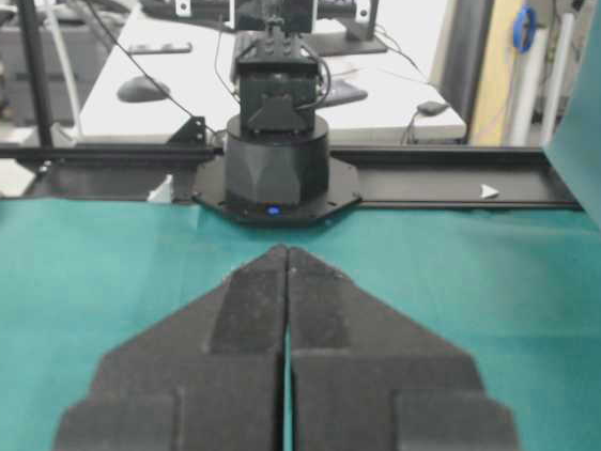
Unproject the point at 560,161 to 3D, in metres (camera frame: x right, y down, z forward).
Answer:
(0.340, -0.083, 0.918)

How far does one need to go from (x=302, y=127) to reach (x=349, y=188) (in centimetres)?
11.4

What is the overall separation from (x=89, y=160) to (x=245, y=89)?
0.32 metres

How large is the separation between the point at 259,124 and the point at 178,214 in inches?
5.81

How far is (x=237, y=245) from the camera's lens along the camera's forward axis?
751 mm

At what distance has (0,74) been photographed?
128.24 inches

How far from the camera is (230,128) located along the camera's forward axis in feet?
2.61

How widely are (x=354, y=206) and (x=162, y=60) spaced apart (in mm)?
765

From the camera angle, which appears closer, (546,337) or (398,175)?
(546,337)

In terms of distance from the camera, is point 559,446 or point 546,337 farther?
point 546,337

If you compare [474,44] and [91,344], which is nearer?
[91,344]

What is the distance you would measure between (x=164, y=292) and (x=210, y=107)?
1.919 ft

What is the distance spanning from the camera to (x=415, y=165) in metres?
0.98

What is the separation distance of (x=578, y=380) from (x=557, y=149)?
0.43m

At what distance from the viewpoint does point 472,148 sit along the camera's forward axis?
1002 mm

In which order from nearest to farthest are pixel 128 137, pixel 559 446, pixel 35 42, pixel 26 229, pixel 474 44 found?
pixel 559 446, pixel 26 229, pixel 35 42, pixel 128 137, pixel 474 44

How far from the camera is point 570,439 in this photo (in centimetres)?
51.6

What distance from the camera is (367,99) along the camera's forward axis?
1262 mm

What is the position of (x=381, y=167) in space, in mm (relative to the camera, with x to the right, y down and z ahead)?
(112, -81, 970)

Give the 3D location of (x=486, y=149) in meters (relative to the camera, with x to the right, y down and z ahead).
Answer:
(0.265, -0.109, 1.002)

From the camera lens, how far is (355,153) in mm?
984

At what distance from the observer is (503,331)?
2.075 feet

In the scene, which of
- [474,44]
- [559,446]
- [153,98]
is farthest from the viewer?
[474,44]
